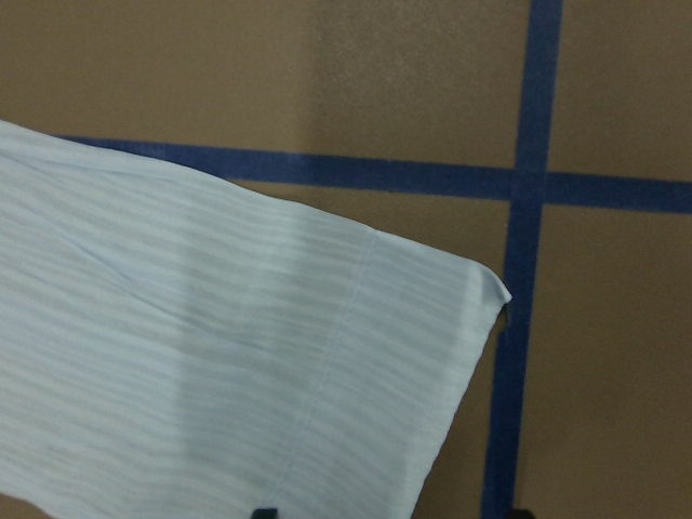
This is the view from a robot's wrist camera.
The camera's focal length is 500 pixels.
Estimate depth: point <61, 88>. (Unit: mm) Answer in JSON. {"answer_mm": 164}
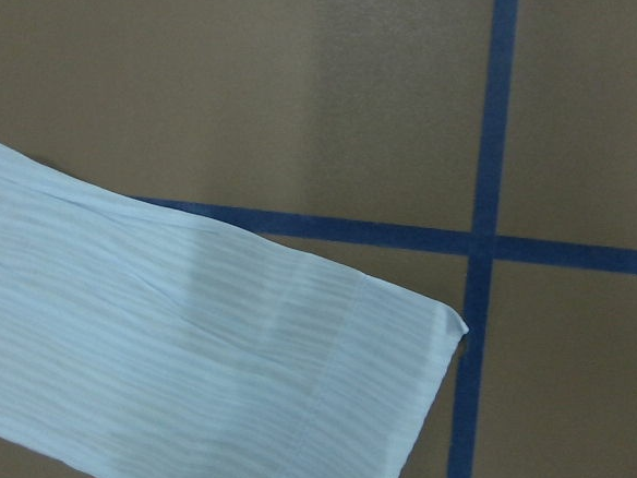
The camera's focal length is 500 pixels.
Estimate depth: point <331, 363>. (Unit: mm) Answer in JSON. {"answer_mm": 209}
